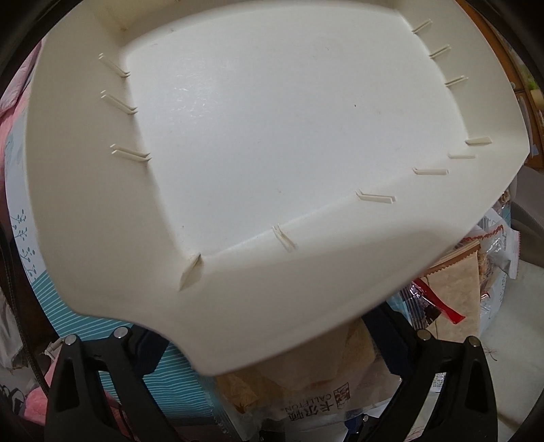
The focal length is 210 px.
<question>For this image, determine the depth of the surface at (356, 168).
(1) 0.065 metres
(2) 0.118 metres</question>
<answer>2</answer>
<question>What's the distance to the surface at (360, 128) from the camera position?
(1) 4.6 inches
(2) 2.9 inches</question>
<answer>1</answer>
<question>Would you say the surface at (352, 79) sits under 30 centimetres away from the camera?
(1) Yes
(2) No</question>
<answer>1</answer>
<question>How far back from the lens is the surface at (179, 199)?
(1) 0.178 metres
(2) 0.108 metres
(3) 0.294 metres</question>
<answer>2</answer>
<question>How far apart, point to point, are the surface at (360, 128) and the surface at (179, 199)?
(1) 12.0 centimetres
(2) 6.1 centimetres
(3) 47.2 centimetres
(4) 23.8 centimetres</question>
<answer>1</answer>
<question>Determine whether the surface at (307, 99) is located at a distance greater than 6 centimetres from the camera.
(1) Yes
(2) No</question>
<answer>1</answer>
